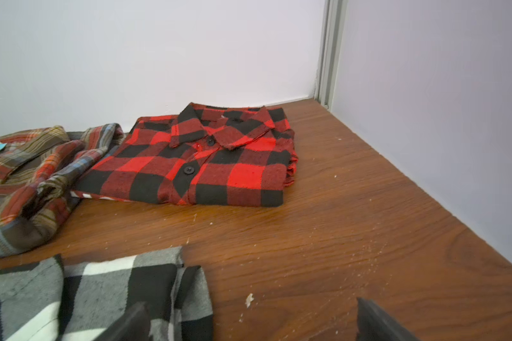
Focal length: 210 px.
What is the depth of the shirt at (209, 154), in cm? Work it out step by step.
Physical span ≈ 30.8 cm
Edge pixels: (115, 150), (297, 159)
Span in the image = √((297 − 115)² + (159 − 150)²) = 182 px
Depth = focal length × physical span / span in the image = 210 × 30.8 / 182 = 35.5 cm
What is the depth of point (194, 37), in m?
0.38
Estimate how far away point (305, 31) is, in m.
0.41
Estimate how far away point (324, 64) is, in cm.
45.3
